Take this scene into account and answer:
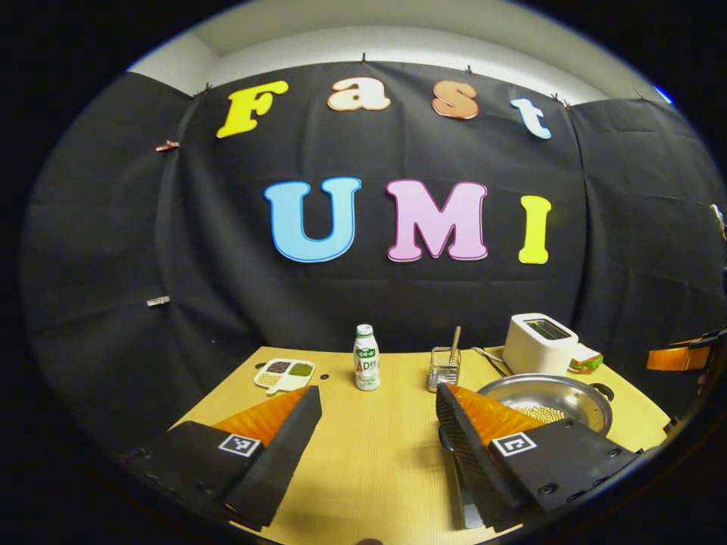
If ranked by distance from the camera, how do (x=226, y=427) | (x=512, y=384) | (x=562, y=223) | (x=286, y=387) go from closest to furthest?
(x=226, y=427), (x=512, y=384), (x=286, y=387), (x=562, y=223)

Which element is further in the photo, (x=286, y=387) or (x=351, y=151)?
(x=351, y=151)

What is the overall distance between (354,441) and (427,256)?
2.162 feet

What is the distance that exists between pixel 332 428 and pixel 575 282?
1.126 meters

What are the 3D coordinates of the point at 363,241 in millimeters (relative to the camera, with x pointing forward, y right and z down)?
(798, -2, -119)

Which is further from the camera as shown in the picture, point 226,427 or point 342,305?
point 342,305

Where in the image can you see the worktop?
(375, 454)

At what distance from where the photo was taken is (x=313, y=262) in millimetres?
809

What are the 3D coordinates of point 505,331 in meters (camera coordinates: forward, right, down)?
(0.801, 0.550, 0.259)

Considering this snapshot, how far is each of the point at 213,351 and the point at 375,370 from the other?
686 mm

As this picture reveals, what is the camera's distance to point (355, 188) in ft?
2.502

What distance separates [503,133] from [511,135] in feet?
0.133

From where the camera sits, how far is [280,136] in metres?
0.755

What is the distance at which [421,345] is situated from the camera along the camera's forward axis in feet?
2.728

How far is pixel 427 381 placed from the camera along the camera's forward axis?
587mm

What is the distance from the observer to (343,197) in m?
0.770

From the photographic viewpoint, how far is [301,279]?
82.1 centimetres

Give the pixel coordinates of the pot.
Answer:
[546, 401]

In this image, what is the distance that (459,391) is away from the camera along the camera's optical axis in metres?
0.127
